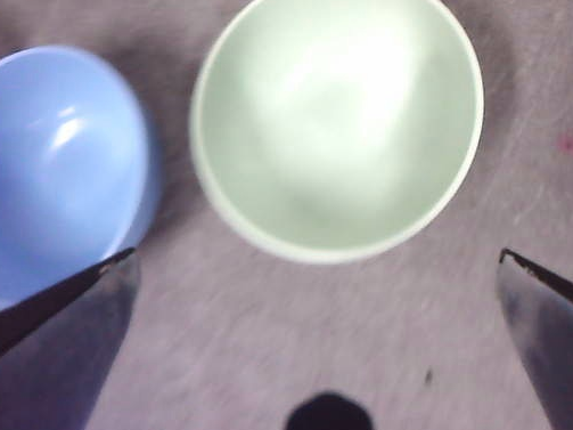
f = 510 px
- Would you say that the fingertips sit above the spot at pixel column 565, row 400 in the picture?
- yes
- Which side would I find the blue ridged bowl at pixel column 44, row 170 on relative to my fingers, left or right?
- left
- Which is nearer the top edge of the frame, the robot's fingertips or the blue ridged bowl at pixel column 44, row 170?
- the blue ridged bowl at pixel column 44, row 170
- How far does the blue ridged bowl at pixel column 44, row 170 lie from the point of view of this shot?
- approx. 32.6 cm
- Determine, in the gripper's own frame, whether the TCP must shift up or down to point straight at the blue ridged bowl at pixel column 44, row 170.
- down
